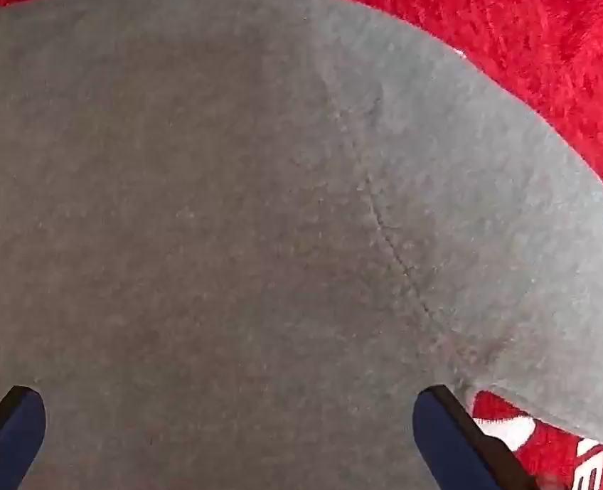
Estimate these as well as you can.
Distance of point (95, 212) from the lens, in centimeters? 16.2
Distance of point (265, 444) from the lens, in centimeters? 15.5
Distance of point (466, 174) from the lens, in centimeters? 20.0
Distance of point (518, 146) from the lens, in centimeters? 21.2
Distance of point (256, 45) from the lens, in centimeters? 18.8
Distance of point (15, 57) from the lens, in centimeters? 16.7
